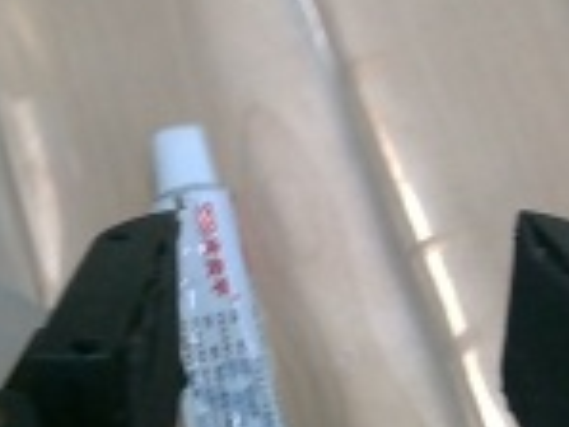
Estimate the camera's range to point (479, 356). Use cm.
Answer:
20.5
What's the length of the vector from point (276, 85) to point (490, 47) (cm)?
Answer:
5.9
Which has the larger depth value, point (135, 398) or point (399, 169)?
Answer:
point (399, 169)
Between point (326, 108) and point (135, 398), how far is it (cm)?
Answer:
15.6
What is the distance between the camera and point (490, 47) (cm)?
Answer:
22.6
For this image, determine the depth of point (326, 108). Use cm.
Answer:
22.3
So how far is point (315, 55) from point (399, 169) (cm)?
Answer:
3.9
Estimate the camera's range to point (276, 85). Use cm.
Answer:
22.5
